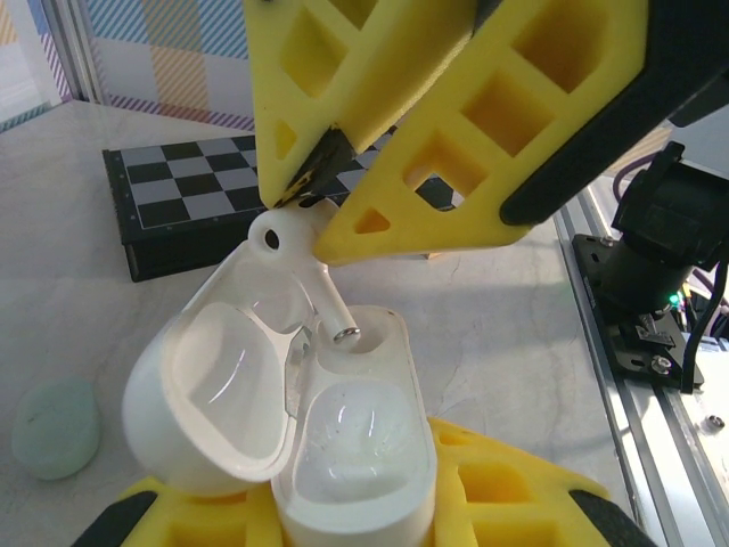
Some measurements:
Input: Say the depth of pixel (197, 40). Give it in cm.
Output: Approximately 66.8 cm.
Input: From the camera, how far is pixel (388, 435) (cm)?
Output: Looks like 6.5 cm.
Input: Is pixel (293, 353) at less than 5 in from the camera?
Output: yes
